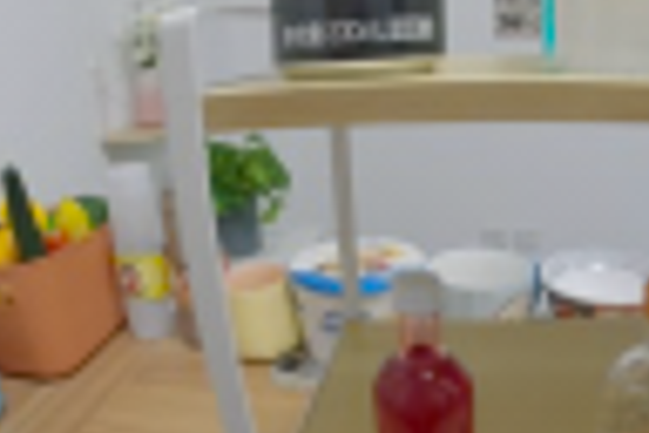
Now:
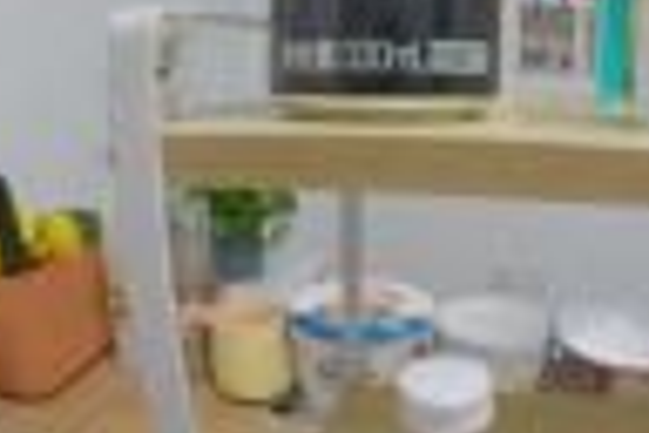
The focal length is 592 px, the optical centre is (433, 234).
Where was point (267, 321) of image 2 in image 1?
[270, 283]
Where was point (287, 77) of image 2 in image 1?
[288, 51]
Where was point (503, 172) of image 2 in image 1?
[445, 106]
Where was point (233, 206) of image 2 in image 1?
[228, 185]
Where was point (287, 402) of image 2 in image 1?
[293, 358]
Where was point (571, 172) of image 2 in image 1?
[493, 102]
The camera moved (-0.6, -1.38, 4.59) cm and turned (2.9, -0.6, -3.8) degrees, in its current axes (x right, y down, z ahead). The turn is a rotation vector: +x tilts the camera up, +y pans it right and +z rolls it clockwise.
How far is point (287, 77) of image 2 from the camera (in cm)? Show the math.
In image 1: (288, 51)
Lens distortion: too large to triangulate
Depth ≈ 12.1 cm
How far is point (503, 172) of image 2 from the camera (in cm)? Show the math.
In image 1: (445, 106)
Lens distortion: small
With the camera's turn undone = (445, 106) rotated by (-2.9, 0.6, 3.8) degrees = (458, 138)
Parallax in x = 458 − 503 = -45 px
Pixels from centre = 458 − 433 = 25 px
Depth = (focal length × move right − pixels from centre × move ahead) / parallax = (592 × (-0.6) − 25 × 4.59) / (-45) = (-355.2 − 114.75) / (-45) = -469.95 / (-45) = 10.4 cm
